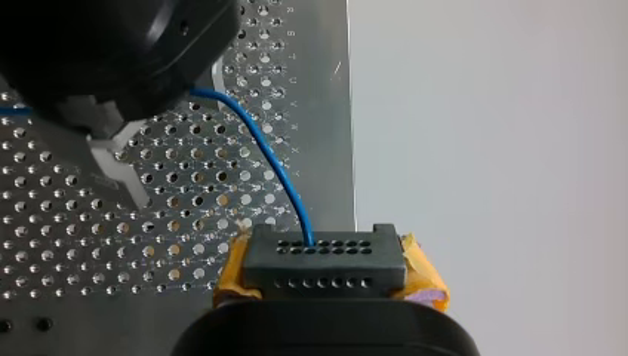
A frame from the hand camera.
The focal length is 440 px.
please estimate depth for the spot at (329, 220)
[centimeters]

Maybe 37.9 centimeters.

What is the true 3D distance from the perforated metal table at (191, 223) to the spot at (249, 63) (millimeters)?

Best guess: 143 millimeters.

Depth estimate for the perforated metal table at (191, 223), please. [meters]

I'd say 0.371 meters.

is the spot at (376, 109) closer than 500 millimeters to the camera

yes

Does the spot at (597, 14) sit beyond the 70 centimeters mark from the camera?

no

